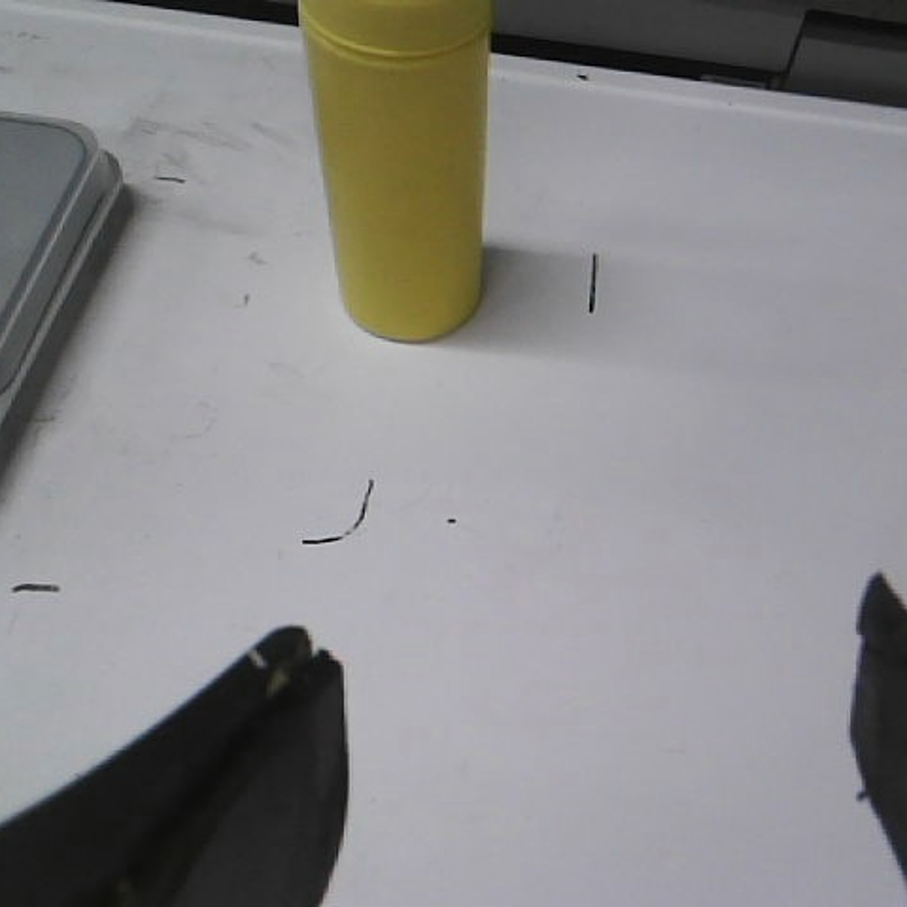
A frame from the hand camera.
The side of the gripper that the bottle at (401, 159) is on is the left.
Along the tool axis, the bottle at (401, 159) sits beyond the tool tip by 24.1 cm.
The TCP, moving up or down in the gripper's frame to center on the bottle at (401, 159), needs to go 4.5 cm up.
